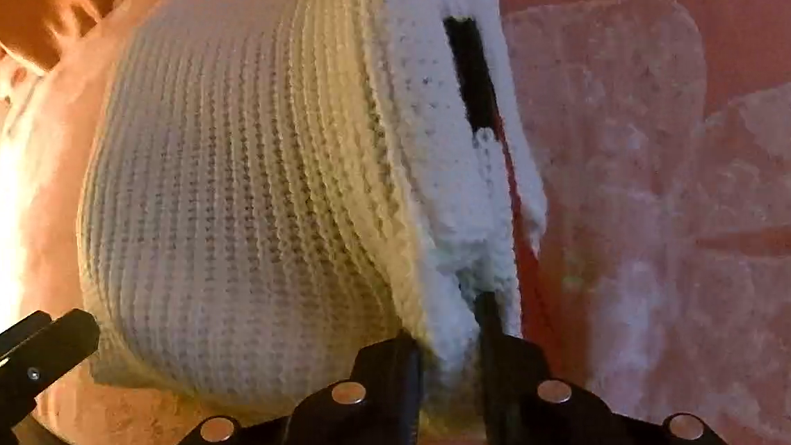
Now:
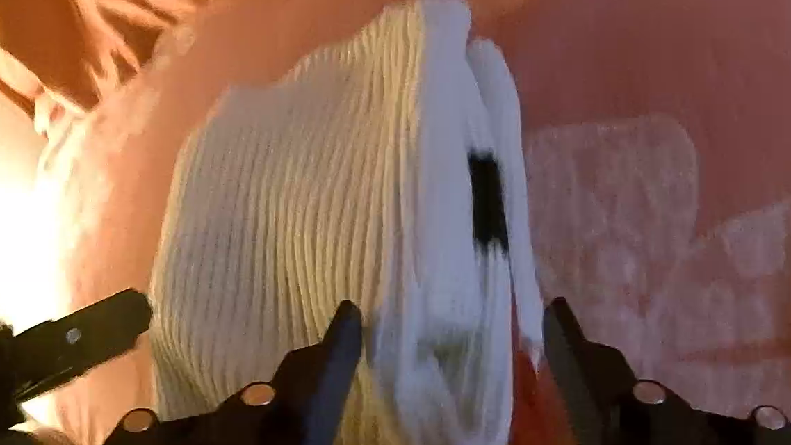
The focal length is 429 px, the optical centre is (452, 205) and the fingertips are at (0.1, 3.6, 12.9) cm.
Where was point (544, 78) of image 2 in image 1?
out of view
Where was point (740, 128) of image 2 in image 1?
[743, 10]
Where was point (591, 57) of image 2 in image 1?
out of view
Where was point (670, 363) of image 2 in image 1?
[697, 250]
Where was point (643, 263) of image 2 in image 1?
[652, 137]
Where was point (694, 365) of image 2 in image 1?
[726, 253]
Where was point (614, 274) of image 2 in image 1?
[620, 149]
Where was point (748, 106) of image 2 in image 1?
out of view
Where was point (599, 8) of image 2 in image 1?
out of view
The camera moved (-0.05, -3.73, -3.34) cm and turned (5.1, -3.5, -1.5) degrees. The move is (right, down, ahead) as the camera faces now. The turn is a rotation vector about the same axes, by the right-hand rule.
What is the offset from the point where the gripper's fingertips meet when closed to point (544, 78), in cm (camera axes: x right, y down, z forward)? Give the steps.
Same point in image 1: out of view, so can't triangulate
Estimated depth: about 25.2 cm
Right of the camera: about 5.7 cm
Down from the camera: about -7.8 cm
From the fingertips = (right, down, depth) - fingertips = (5.7, -7.8, 25.2) - (0.1, 3.6, 12.9) = (5.6, -11.4, 12.3) cm
Between the fingers? no
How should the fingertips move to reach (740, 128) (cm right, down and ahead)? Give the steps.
Same point in image 1: (743, 10)
Lens distortion: too large to triangulate
Estimated depth: about 19.3 cm
Right of the camera: about 15.8 cm
Down from the camera: about -4.2 cm
From the fingertips = (right, down, depth) - fingertips = (15.8, -4.2, 19.3) - (0.1, 3.6, 12.9) = (15.7, -7.8, 6.4) cm
Between the fingers? no
